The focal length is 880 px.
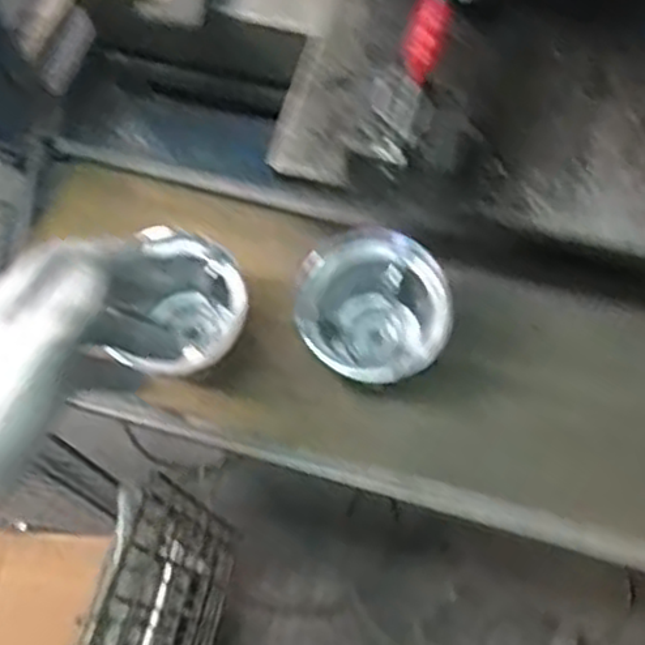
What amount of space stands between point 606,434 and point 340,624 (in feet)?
2.673

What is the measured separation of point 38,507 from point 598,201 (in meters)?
1.003

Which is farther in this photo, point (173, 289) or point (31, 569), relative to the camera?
point (31, 569)

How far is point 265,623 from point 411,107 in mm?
1028

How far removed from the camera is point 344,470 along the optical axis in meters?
0.589

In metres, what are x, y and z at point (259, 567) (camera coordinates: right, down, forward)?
(-0.093, 0.363, 1.318)

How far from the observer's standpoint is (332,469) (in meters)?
0.589

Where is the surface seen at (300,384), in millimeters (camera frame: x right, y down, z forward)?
(-15, 43, 614)

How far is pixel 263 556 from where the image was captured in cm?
132.1

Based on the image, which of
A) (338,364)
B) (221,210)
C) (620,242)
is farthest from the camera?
(221,210)

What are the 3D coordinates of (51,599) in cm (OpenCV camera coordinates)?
(-36.7, 37.7, 122.5)

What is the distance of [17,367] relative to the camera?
398 millimetres

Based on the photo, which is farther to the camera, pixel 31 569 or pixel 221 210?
pixel 31 569

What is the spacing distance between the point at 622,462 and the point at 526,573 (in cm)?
75.4

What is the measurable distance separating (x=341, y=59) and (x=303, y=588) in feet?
3.101

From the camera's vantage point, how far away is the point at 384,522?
1.315m

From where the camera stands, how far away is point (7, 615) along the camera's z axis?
123.0 cm

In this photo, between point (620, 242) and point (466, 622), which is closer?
point (620, 242)

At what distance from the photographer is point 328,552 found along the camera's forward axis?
131.6 cm

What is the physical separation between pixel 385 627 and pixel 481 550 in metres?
0.179

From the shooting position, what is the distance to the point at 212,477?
1.265m

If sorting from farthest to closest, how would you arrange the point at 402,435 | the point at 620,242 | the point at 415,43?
the point at 402,435 → the point at 620,242 → the point at 415,43

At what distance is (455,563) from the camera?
1.303 meters
